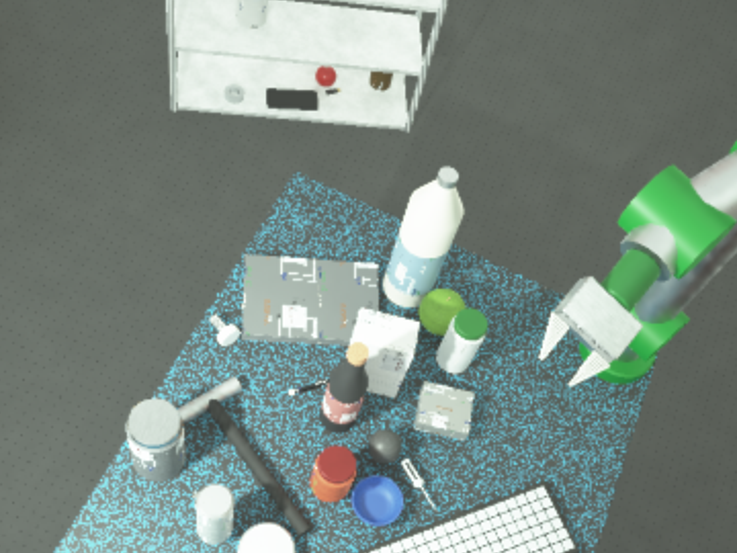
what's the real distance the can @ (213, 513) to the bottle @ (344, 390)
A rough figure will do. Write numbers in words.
Twenty-seven centimetres
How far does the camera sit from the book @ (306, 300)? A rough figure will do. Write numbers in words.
One hundred fifty-five centimetres
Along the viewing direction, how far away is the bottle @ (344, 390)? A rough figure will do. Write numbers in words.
One hundred thirty-two centimetres
